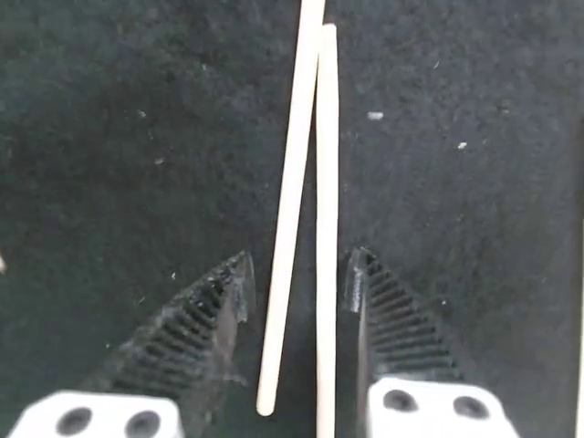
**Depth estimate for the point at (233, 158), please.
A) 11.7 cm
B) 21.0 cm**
A)

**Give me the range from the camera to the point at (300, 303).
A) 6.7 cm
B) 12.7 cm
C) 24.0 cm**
B)

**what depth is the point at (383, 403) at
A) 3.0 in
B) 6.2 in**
A)

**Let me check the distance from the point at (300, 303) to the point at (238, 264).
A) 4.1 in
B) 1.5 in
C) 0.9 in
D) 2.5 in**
C)

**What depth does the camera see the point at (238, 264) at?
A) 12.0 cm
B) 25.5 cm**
A)

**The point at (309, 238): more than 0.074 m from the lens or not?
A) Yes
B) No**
A)

